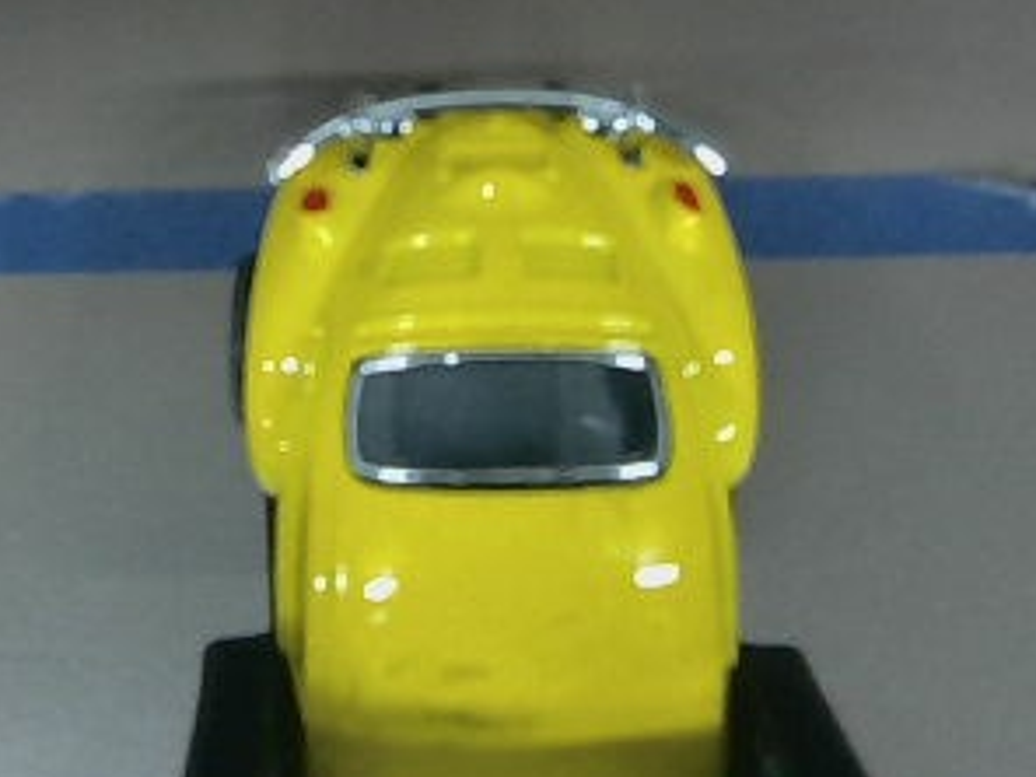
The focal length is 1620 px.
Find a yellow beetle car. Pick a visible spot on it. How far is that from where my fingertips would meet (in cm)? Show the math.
Where the fingertips would meet: pixel (498, 741), depth ≈ 16.0 cm
Yellow beetle car: pixel (491, 348), depth ≈ 13.8 cm
Ahead = object depth − fingertip depth = 13.8 − 16.0 = -2.2 cm
Right of the fingertips ≈ -0.2 cm
Down from the fingertips ≈ -4.2 cm
Straight-line distance = √(ahead² + right² + down²) = √((-2.2)² + (-0.2)² + (-4.2)²) = 4.7 cm
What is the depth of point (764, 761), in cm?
13.1
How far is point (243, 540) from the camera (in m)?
0.193
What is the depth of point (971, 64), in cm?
16.6
